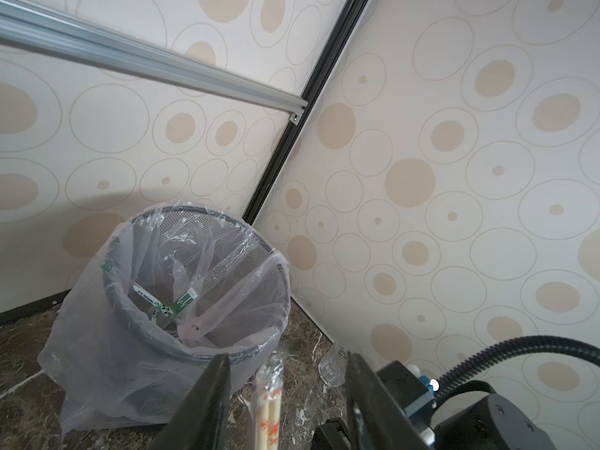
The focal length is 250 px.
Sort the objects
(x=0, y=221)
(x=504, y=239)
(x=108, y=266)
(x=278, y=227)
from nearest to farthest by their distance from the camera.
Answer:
(x=108, y=266) < (x=0, y=221) < (x=504, y=239) < (x=278, y=227)

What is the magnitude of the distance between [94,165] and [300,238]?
1.738 ft

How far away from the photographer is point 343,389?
0.624 metres

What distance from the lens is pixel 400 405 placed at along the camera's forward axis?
0.154m

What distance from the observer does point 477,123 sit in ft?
1.682

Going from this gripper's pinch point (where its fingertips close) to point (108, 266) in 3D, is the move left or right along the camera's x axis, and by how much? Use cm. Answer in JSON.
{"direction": "left", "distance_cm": 18.7}

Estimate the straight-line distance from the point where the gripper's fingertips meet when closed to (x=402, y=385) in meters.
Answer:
0.110

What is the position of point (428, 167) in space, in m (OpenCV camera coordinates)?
(0.280, -0.118, 0.568)

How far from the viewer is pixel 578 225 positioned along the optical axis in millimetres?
472

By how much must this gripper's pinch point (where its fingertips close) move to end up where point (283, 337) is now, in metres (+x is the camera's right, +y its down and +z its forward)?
(-0.038, 0.218, 0.544)

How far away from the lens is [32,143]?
0.299 m

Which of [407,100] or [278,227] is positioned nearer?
[407,100]

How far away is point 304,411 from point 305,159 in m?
0.572

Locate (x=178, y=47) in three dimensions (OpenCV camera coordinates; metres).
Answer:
(-0.176, -0.239, 0.353)

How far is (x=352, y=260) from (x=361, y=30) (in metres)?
0.521

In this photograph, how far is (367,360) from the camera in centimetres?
74.6

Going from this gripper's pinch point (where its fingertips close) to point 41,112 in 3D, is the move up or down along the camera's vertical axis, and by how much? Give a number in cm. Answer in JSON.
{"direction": "up", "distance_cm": 17.8}

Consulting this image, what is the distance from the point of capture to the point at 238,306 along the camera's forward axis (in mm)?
408

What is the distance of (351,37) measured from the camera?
1.949 feet

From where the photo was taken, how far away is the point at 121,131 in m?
0.373

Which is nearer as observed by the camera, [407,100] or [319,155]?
[407,100]

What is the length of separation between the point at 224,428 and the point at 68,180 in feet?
1.453

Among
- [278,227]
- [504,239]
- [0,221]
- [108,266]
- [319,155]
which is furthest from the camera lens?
[278,227]

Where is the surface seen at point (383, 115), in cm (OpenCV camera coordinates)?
(19.1, -23.6, 59.2)

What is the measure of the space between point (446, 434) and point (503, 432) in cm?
4.4

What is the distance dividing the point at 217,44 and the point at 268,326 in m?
0.411

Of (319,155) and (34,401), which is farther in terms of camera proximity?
(319,155)
